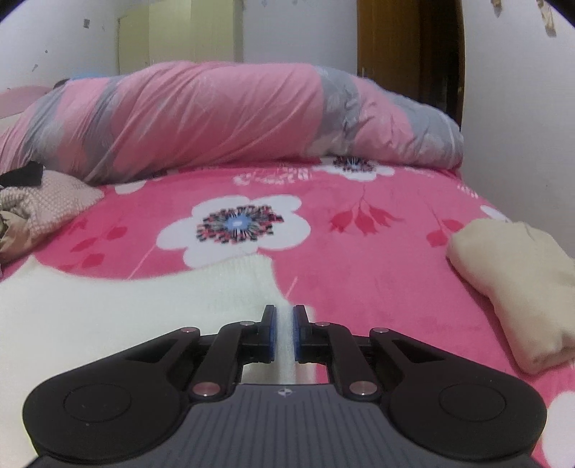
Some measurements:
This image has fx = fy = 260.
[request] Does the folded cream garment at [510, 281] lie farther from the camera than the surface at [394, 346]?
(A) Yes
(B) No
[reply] A
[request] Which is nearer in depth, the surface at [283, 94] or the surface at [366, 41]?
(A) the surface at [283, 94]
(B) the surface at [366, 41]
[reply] A
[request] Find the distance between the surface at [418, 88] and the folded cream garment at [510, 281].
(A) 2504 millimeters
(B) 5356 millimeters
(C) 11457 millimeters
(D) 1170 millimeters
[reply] A
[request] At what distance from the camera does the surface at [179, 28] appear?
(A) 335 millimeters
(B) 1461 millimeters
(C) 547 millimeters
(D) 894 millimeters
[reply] B
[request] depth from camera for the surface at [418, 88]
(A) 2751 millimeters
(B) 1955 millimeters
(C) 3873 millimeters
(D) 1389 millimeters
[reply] B
